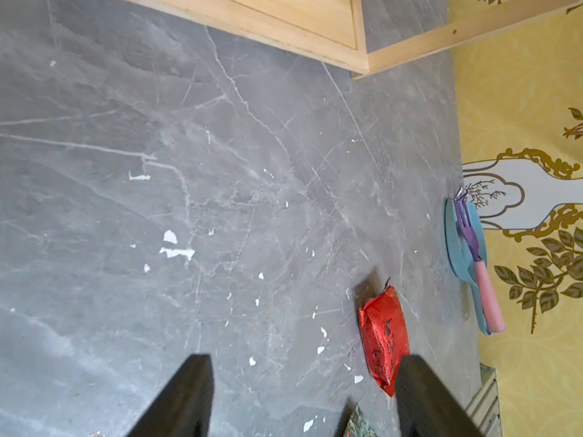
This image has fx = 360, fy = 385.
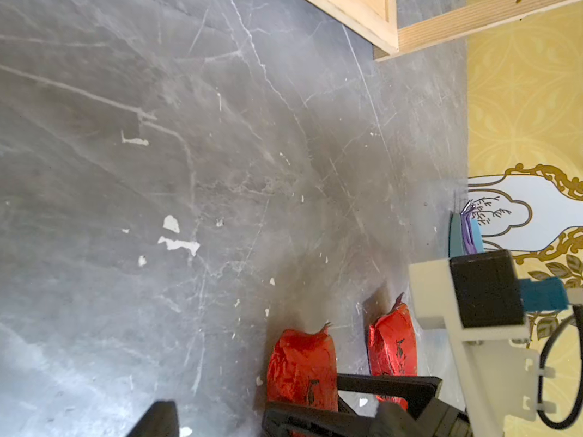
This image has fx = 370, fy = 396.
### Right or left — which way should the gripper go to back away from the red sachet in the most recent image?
Left

